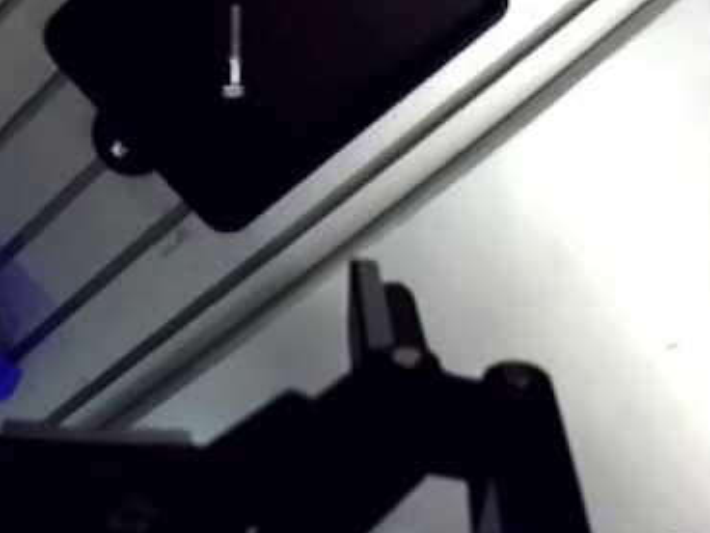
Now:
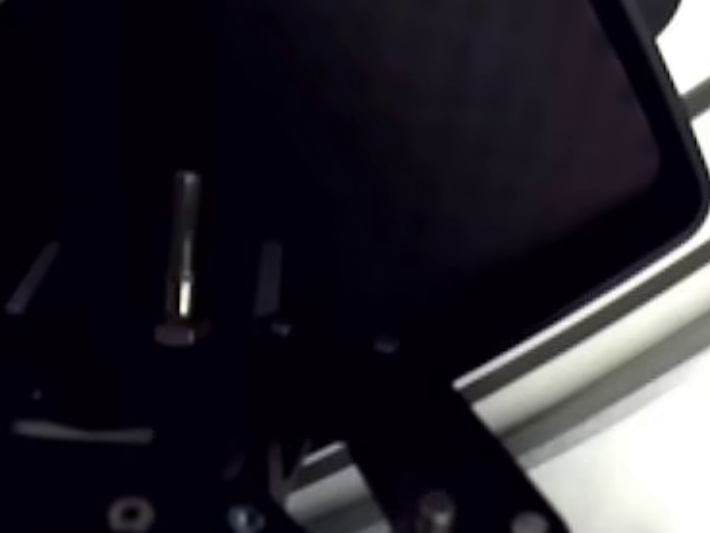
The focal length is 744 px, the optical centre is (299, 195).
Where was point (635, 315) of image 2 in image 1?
[498, 86]
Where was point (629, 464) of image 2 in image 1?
[522, 191]
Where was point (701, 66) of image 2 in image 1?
out of view
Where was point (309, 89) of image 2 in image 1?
out of view
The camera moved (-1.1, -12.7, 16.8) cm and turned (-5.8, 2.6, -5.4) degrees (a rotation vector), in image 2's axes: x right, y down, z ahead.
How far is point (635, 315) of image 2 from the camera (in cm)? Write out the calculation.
Same point in image 1: (498, 86)
Lens distortion: too large to triangulate
Depth: about 21.7 cm
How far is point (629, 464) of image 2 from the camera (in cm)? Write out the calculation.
Same point in image 1: (522, 191)
Lens distortion: too large to triangulate
Depth: about 23.2 cm
